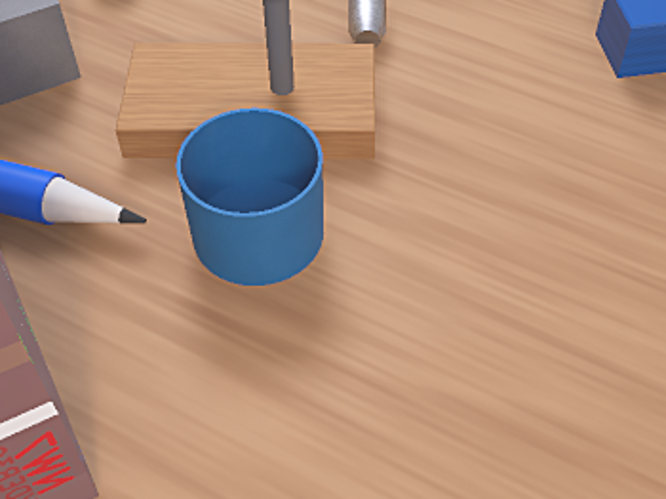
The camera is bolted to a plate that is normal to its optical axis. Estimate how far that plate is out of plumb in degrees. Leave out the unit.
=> 53
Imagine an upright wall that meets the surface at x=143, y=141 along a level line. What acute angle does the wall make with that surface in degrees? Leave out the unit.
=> 0
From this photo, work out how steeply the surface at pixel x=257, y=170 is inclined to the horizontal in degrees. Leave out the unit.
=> 88
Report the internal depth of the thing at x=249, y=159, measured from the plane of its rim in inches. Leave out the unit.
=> 1.3
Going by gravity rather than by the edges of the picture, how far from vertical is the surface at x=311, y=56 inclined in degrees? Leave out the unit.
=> 90
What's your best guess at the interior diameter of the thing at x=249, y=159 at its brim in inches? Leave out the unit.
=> 1.7
